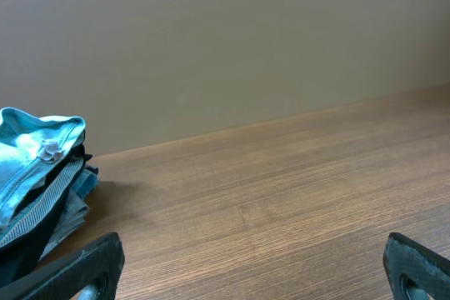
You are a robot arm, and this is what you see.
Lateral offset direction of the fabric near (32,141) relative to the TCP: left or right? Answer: left
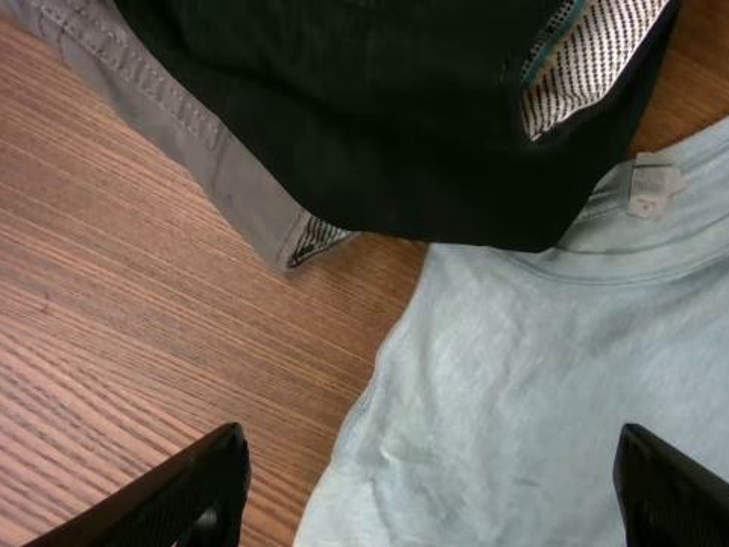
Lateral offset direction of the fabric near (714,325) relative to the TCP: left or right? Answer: right
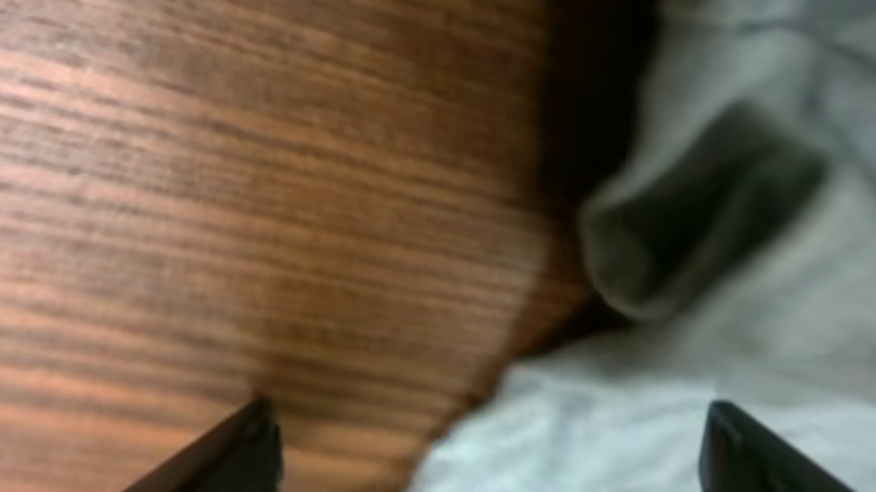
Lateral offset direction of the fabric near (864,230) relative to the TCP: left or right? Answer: right
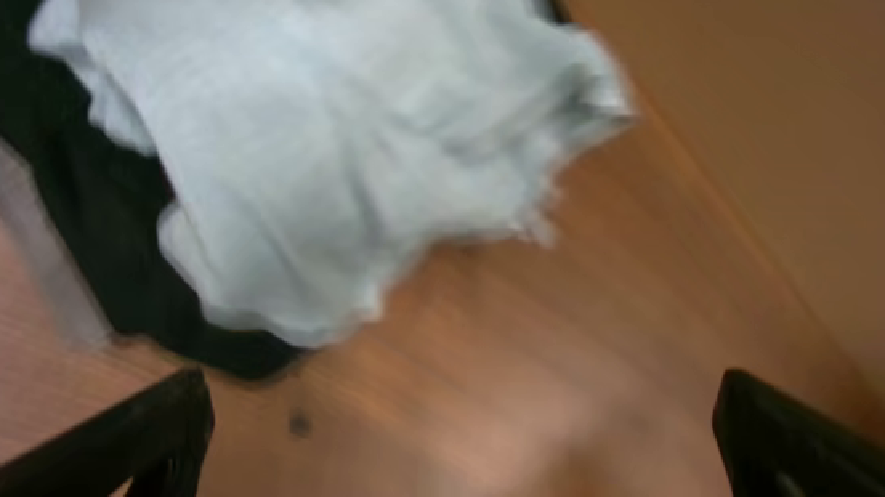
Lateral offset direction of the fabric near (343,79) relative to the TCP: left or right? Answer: left
